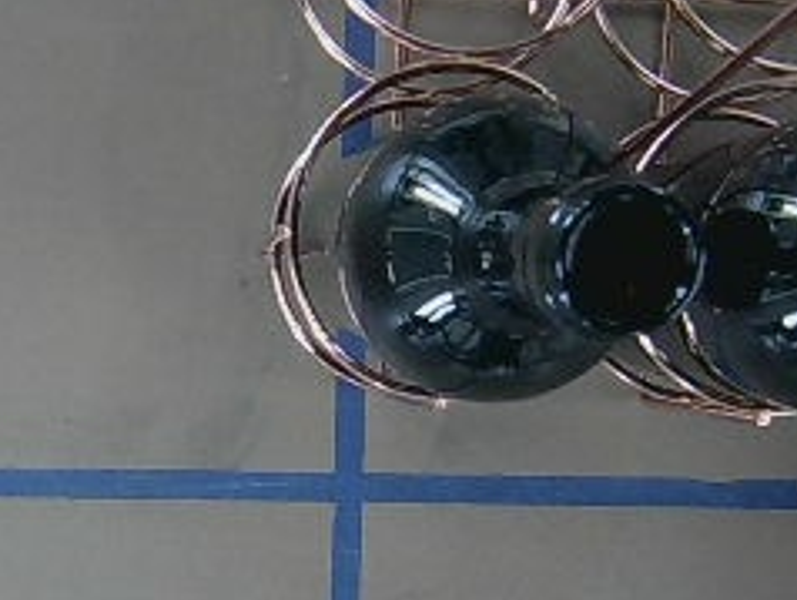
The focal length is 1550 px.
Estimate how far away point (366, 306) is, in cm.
35.6
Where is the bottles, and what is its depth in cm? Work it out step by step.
Position in the image: (490, 253)
Edges: (446, 116), (575, 374)
Size in pixels = sqrt((575 - 446)^2 + (374 - 116)^2) = 288 px
Real size: about 6.5 cm
Depth = focal length * real size / size in pixels = 1550 * 6.5 / 288 = 35.0 cm
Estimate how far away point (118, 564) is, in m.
0.52
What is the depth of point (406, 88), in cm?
49.5
